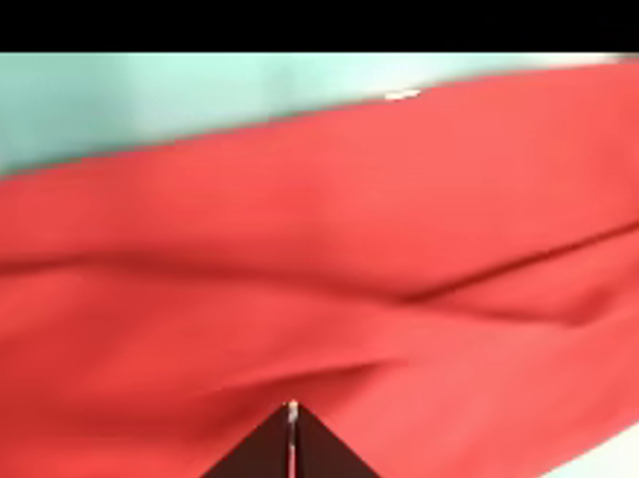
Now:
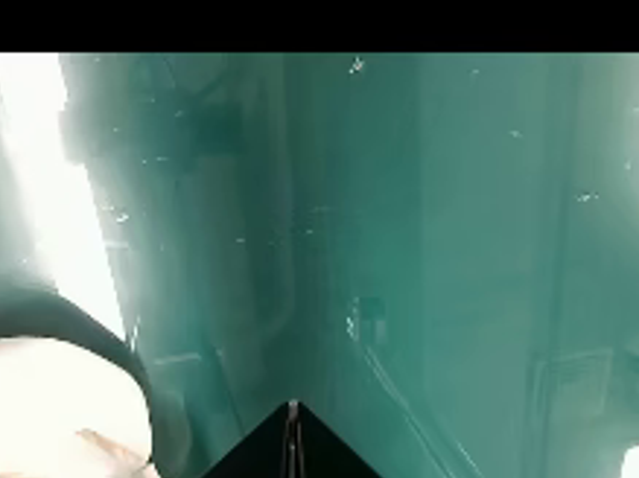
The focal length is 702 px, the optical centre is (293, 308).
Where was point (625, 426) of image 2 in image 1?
out of view
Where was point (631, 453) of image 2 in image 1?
out of view
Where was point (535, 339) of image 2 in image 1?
out of view
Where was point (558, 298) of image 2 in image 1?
out of view
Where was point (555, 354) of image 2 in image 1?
out of view
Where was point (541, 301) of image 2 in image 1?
out of view
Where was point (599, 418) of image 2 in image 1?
out of view
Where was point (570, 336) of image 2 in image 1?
out of view
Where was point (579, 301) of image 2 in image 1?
out of view
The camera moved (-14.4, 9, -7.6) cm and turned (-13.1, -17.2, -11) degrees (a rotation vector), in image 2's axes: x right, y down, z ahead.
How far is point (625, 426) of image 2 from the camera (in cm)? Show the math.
Same point in image 1: out of view, so can't triangulate
Depth ~ 42.3 cm
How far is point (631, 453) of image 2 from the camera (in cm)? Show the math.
Same point in image 1: out of view, so can't triangulate
Depth ~ 43.3 cm
